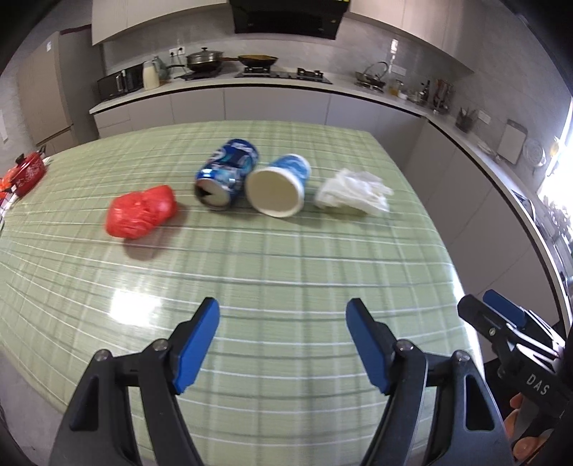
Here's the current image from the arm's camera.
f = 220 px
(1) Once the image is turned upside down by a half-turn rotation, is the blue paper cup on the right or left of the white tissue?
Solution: right
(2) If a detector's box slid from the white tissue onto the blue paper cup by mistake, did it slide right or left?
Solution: left
